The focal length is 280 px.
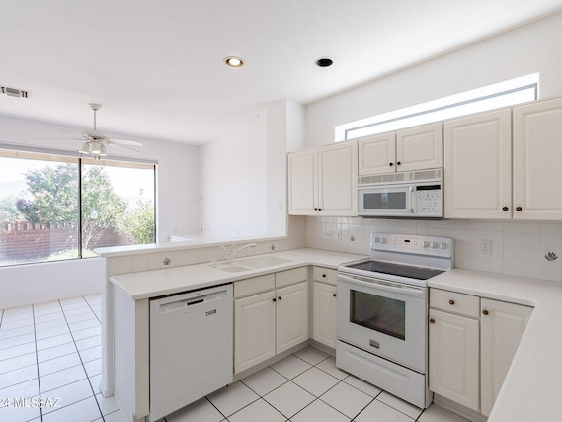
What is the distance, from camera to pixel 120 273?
225 cm

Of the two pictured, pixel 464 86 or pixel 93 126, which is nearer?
pixel 464 86

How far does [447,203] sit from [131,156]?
17.0ft

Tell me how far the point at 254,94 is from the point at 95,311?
3629 mm

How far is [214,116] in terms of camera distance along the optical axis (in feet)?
13.7

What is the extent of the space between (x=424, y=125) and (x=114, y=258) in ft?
8.75

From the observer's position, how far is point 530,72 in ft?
6.64

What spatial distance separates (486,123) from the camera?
1.95 m

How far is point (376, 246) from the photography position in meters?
2.80

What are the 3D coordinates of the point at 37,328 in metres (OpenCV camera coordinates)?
(-2.90, 1.40, 3.47)

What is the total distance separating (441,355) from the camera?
1.91 m

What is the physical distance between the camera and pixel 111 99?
3.54 meters

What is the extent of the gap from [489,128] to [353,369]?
2.13 m

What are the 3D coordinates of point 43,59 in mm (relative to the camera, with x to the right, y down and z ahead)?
(-2101, -1343, 2591)

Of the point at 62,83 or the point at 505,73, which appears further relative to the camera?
the point at 62,83

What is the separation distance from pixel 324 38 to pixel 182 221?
4.75 meters

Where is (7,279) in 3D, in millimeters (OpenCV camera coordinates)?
(-3892, 972, 4173)

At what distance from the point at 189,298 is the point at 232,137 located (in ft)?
12.4

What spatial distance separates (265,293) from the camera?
242 cm

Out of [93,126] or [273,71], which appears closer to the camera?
[273,71]

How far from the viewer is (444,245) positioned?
2348 millimetres

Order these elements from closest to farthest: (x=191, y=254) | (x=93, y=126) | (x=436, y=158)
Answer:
1. (x=436, y=158)
2. (x=191, y=254)
3. (x=93, y=126)

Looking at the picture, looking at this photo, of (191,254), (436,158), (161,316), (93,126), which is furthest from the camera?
(93,126)
